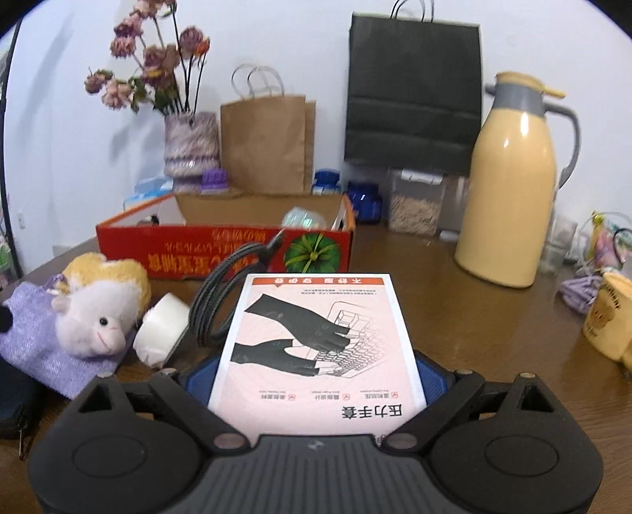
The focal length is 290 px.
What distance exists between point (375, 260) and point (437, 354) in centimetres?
20.8

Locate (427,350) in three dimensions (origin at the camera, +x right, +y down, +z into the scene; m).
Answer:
(0.094, 0.055, 0.235)

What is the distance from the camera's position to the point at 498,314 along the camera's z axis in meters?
0.291

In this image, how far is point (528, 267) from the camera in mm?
342

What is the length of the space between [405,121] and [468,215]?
212 millimetres

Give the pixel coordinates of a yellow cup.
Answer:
(608, 320)

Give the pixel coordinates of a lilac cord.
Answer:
(579, 293)

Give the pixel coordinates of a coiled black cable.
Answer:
(221, 301)

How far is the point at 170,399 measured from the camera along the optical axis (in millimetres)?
68

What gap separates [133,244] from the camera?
30.4 cm

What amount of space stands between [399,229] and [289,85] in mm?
411

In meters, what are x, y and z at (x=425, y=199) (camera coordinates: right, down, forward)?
(0.206, -0.163, 0.516)

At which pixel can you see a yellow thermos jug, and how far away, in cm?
[514,190], 30.8 cm

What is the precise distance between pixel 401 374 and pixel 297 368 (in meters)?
0.044

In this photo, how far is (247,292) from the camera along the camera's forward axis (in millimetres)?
164

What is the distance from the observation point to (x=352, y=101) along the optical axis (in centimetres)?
45.6

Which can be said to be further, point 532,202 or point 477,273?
point 477,273

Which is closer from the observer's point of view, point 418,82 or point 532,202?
point 532,202

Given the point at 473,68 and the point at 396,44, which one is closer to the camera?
the point at 473,68

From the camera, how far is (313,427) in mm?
98

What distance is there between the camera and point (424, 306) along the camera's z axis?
11.89 inches
